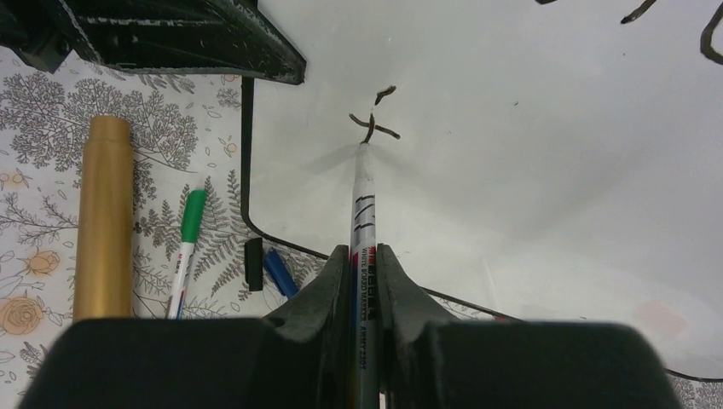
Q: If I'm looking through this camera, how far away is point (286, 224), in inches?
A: Approximately 10.3 inches
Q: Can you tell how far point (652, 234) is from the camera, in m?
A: Approximately 0.190 meters
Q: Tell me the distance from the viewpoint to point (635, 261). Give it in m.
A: Approximately 0.212 meters
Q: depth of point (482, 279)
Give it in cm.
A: Approximately 26.8 centimeters
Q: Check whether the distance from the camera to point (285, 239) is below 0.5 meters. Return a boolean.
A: True
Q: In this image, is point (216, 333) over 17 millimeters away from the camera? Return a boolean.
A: True
